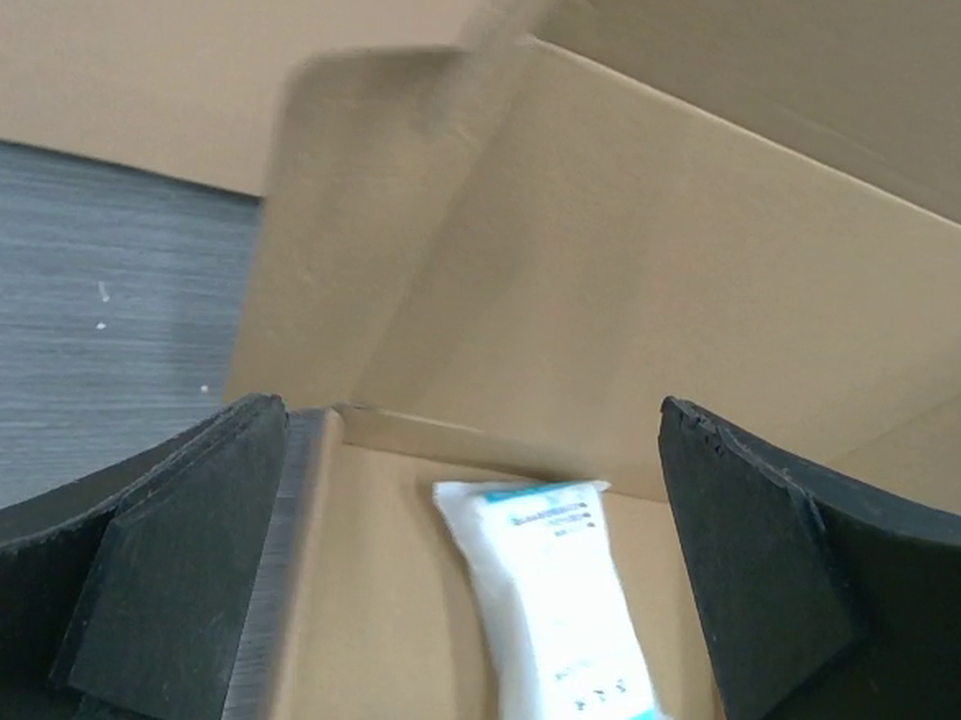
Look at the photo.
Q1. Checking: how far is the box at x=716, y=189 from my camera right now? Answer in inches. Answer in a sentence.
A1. The box at x=716, y=189 sits about 7.4 inches away.

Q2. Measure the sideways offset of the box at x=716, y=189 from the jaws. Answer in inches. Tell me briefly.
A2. Roughly 2.8 inches to the right for the box at x=716, y=189.

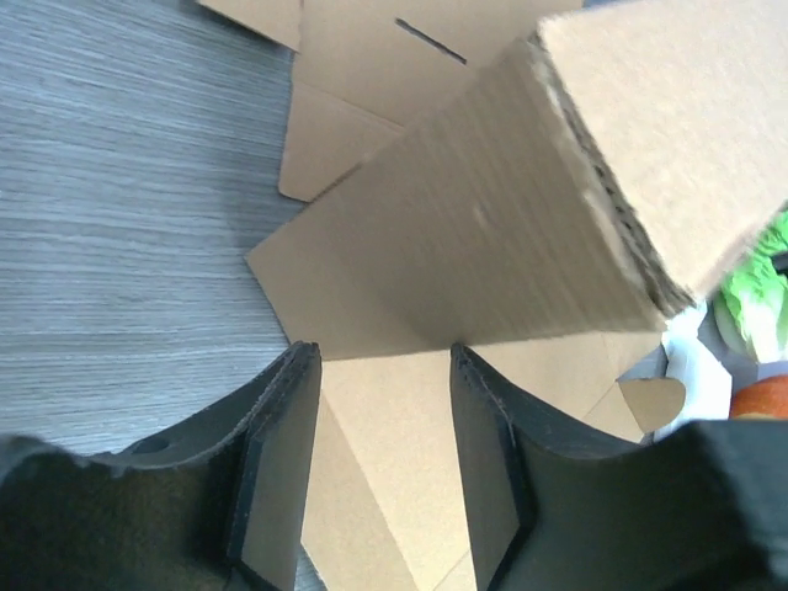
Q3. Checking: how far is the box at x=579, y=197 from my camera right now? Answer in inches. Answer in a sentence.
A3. The box at x=579, y=197 sits about 3.6 inches away.

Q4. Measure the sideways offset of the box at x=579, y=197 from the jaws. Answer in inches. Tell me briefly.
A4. Roughly 1.5 inches to the right for the box at x=579, y=197.

